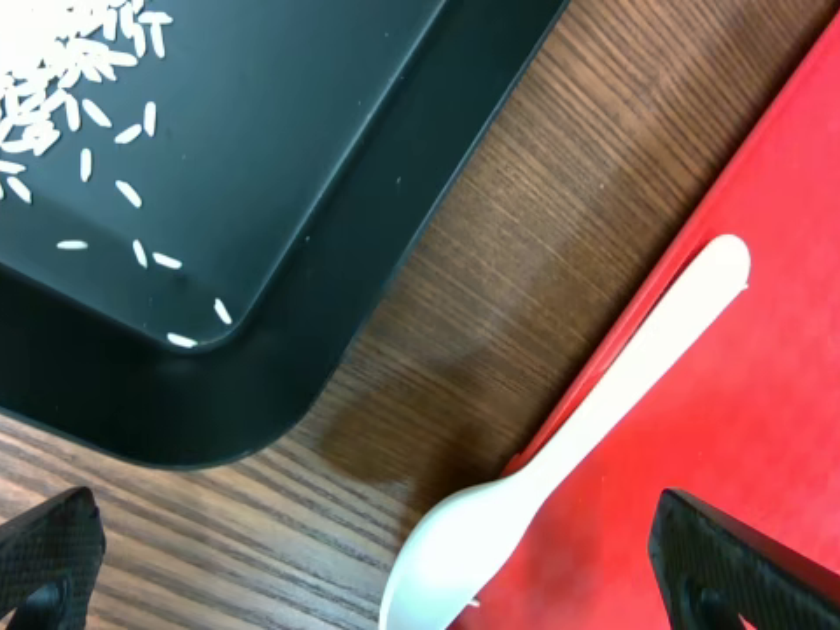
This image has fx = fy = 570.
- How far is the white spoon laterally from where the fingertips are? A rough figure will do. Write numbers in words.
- right two centimetres
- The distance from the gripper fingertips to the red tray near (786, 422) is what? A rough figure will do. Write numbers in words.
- twenty centimetres
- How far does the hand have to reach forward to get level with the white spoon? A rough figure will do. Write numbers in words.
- four centimetres
